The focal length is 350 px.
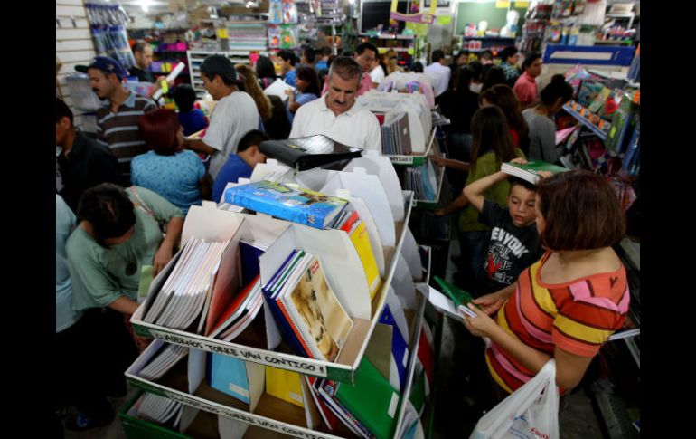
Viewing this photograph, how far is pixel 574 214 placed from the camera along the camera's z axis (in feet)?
4.00

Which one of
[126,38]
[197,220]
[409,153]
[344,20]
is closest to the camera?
[197,220]

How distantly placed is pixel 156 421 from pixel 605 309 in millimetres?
1940

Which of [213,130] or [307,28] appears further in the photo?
[307,28]

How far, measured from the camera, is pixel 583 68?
17.3ft

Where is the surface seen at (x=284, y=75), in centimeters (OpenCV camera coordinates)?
(-118, -267, 655)

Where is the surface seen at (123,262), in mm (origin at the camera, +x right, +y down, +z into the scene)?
(-1229, 237, 1932)

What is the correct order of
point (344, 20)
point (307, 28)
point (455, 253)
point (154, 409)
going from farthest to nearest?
point (344, 20)
point (307, 28)
point (455, 253)
point (154, 409)

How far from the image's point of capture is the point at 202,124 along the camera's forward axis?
4402 mm

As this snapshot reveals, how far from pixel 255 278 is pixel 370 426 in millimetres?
698

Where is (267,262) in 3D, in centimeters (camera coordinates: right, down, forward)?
(-24, 13, 106)

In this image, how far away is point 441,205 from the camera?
3.41m

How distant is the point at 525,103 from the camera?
18.8 feet

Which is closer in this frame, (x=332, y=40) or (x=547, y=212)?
(x=547, y=212)

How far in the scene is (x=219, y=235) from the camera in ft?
4.38

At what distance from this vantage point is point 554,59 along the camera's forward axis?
5.93 m

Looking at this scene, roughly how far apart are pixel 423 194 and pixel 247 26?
22.3ft

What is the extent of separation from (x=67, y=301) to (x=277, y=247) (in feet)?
5.67

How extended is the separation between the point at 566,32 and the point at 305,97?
5.22 meters

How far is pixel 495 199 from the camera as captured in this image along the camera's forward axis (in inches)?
99.2

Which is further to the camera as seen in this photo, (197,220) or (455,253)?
(455,253)

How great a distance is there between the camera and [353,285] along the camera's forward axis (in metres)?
1.24

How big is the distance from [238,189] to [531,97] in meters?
5.95
